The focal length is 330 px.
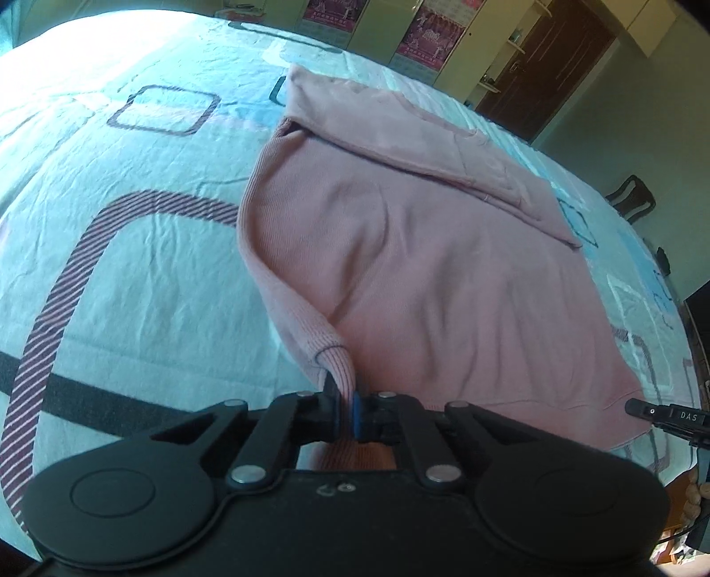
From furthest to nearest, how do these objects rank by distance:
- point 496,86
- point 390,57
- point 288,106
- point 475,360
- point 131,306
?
1. point 496,86
2. point 390,57
3. point 288,106
4. point 475,360
5. point 131,306

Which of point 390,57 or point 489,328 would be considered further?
point 390,57

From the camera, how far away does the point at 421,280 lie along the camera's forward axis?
0.261 m

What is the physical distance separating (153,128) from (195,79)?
0.139m

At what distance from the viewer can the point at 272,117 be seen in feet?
1.057

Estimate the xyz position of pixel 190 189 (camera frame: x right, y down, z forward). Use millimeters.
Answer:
(-121, -86, 224)

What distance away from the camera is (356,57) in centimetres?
56.7

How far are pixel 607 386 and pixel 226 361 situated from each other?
1.344 ft

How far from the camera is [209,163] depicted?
0.246m

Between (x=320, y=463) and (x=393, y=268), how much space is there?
169 mm

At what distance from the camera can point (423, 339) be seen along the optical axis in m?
0.229

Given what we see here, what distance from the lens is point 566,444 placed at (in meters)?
0.062

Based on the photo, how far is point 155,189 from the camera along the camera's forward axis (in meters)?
0.211

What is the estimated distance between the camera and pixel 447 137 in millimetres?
438

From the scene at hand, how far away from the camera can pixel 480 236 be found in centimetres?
33.7

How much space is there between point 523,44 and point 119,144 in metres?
3.477

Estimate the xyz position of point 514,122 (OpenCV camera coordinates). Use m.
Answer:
(1.812, -1.944, 2.879)

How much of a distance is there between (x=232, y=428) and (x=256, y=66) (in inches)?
19.78

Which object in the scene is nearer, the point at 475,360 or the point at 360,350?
the point at 360,350

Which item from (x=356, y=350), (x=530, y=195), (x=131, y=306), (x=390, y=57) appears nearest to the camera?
(x=131, y=306)

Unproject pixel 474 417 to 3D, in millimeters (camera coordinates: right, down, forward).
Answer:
(37, 34, 88)

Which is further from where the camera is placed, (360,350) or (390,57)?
(390,57)

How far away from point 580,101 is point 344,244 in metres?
3.956
